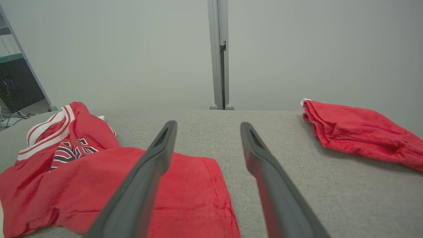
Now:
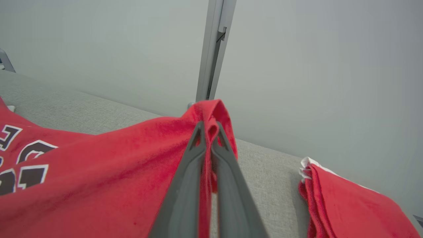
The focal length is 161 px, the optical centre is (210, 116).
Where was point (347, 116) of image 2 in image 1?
[338, 79]
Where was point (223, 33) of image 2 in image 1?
[224, 45]
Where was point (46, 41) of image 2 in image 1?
[90, 88]
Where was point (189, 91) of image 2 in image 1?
[208, 96]
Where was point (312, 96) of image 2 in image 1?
[304, 72]
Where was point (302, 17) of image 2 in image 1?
[276, 18]
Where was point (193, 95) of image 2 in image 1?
[212, 98]
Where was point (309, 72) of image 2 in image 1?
[295, 54]
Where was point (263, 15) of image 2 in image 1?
[249, 25]
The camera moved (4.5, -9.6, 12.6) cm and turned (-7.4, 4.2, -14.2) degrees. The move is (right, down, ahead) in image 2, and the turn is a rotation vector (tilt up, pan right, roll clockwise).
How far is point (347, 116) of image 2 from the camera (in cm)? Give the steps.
Match in image 1: (338, 79)
Lens distortion: small
With the camera's turn undone = (338, 79) rotated by (7.4, -4.2, 14.2) degrees = (330, 90)
Parallax in y = 90 - 116 = -26 px
Pixels from centre = 90 - 116 = -26 px
Depth = (focal length · move down - pixels from centre · move ahead) / parallax = (161 · (-9.6) - (-26) · 12.6) / (-26) = (-1545.6 - (-327.6)) / (-26) = -1218 / (-26) = 46.8 cm
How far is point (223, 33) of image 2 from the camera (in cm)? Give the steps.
Match in image 1: (224, 45)
Lens distortion: small
With the camera's turn undone = (224, 45) rotated by (7.4, -4.2, 14.2) degrees = (233, 24)
Parallax in x = 233 - 223 = 10 px
Pixels from centre = 233 - 210 = 23 px
Depth = (focal length · move right - pixels from centre · move ahead) / parallax = (161 · 4.5 - 23 · 12.6) / 10 = (724.5 - 289.8) / 10 = 434.7 / 10 = 43.5 cm
